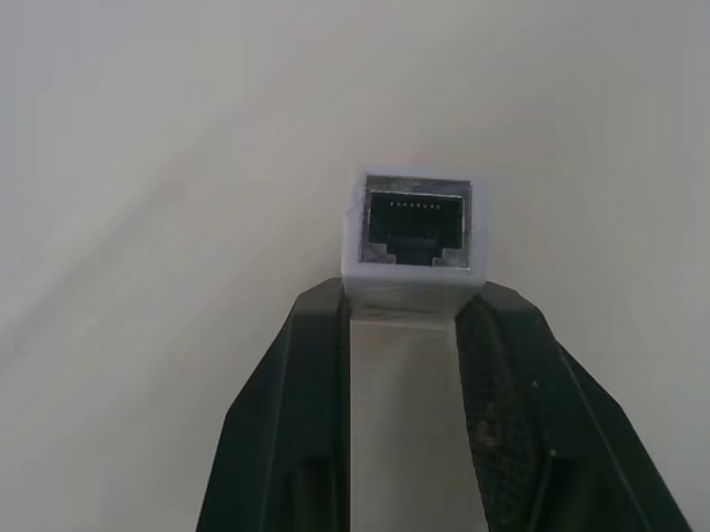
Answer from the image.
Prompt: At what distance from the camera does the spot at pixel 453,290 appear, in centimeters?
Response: About 8 centimeters from the camera.

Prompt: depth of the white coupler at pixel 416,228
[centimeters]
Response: About 8 centimeters.

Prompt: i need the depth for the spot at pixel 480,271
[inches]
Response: The camera is 3 inches from the spot at pixel 480,271.

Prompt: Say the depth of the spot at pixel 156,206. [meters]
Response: Somewhere near 0.13 meters.

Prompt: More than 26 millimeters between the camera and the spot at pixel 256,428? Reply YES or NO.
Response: YES

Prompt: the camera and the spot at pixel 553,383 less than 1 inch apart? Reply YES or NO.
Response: NO

